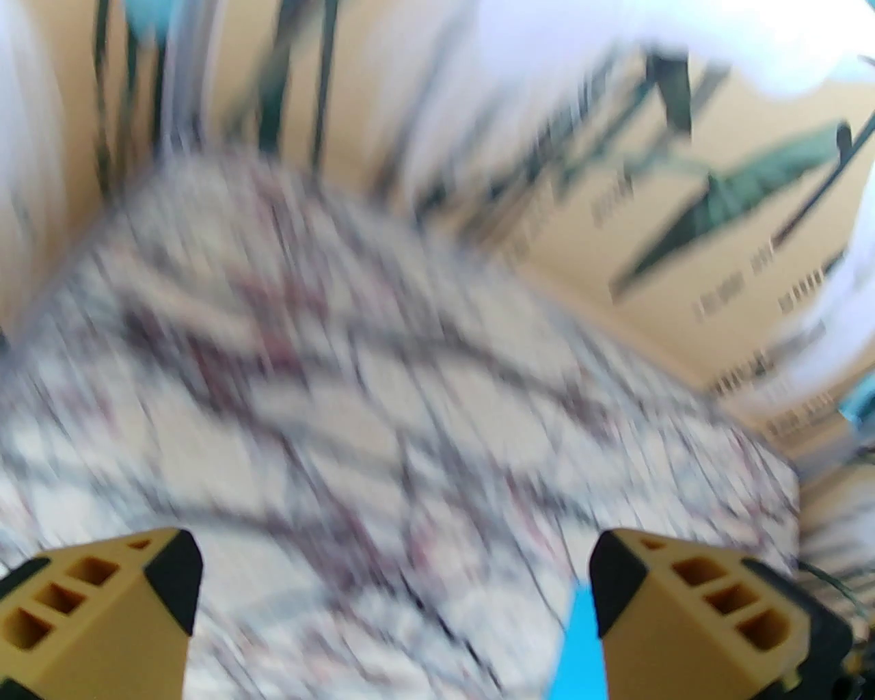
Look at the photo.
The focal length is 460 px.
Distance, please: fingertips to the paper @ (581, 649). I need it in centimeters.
approx 36.1 cm

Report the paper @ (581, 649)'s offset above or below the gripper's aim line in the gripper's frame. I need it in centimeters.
down: 30.6 cm

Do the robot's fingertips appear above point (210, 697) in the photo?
yes

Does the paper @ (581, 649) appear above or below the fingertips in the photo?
below

